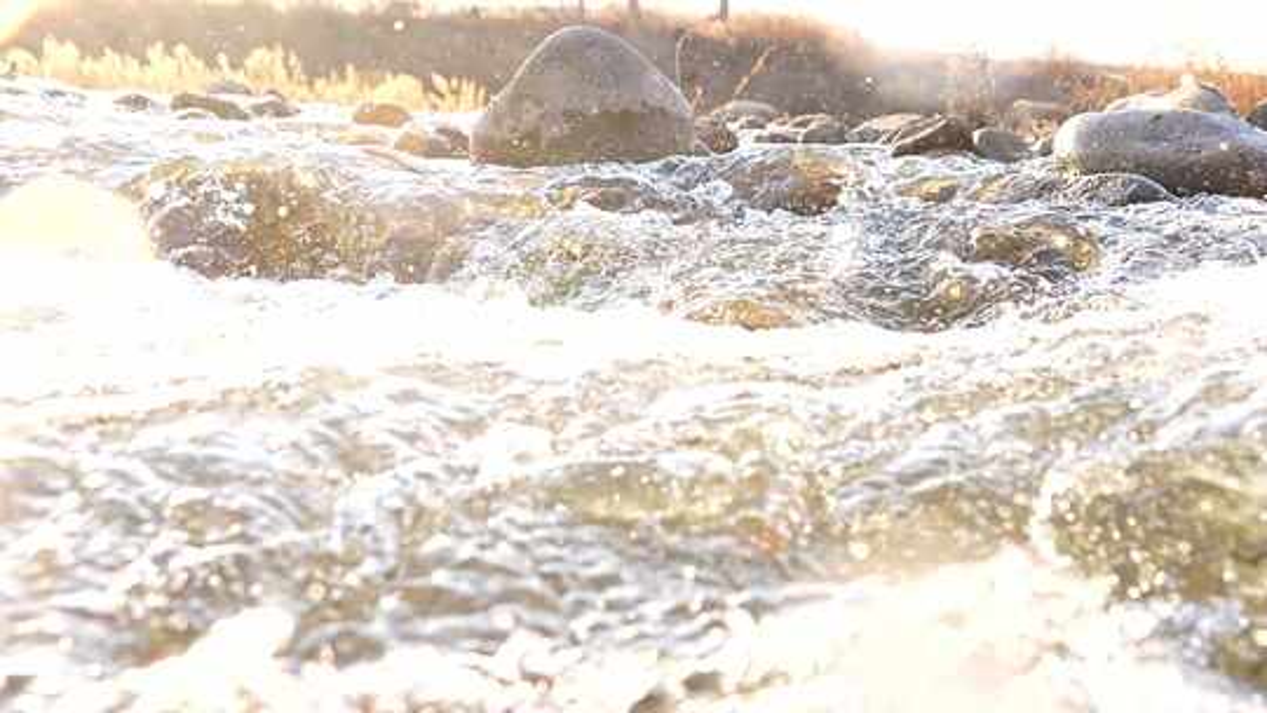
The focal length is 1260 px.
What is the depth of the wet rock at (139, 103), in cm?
873.4
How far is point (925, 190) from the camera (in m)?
5.57
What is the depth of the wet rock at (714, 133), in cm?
723.2
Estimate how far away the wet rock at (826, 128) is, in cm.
870.3
